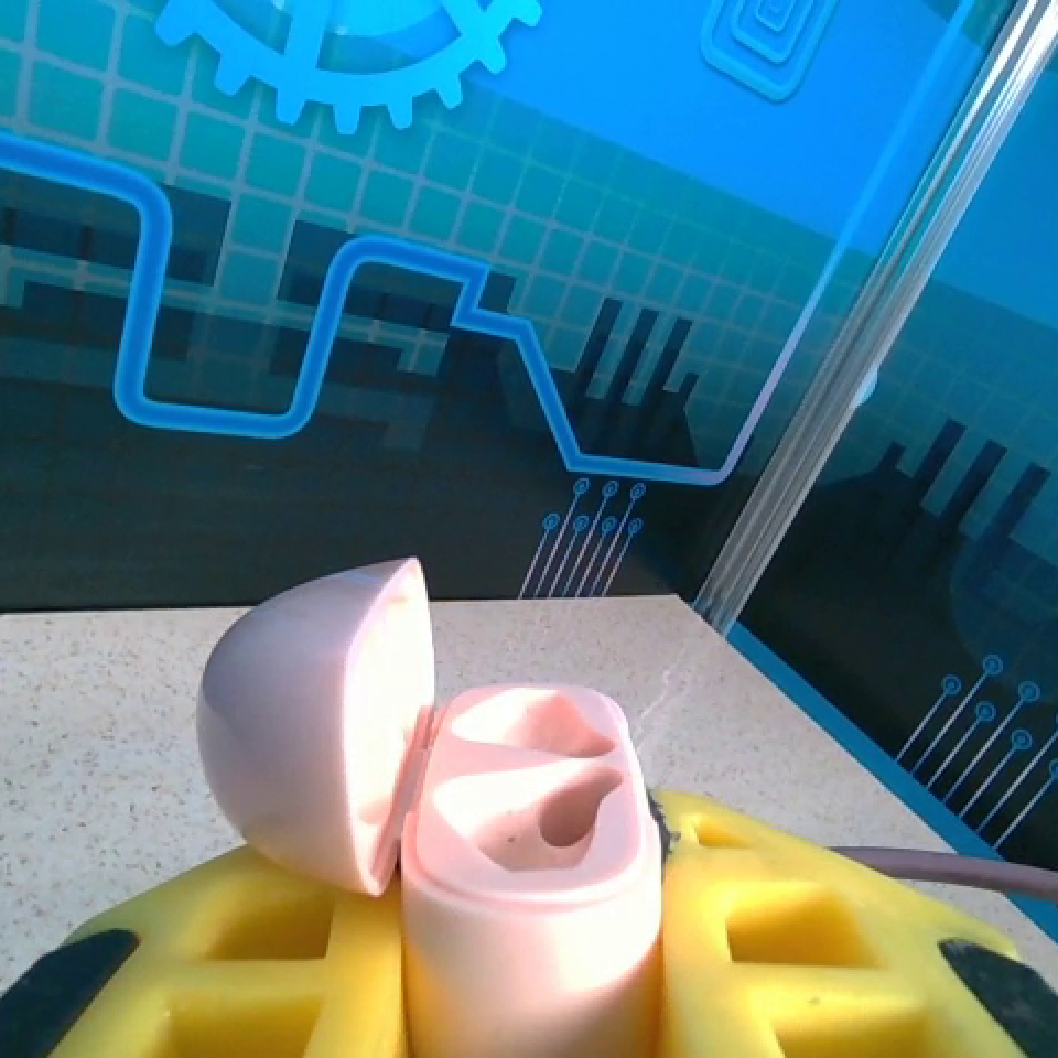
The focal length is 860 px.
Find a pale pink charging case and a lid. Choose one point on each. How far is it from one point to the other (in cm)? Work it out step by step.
Pale pink charging case: at (505, 794), depth ≈ 7.8 cm
Lid: at (318, 682), depth ≈ 7.0 cm
Gap in the image plane ≈ 1.9 cm
Depth gap = 7.8 - 7.0 = 0.8 cm
Distance = √(gap in the image plane² + depth gap²) = √(1.9² + 0.8²) = 2.1 cm
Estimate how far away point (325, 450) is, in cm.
62.9
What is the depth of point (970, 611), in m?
0.79
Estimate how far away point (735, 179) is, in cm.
69.7
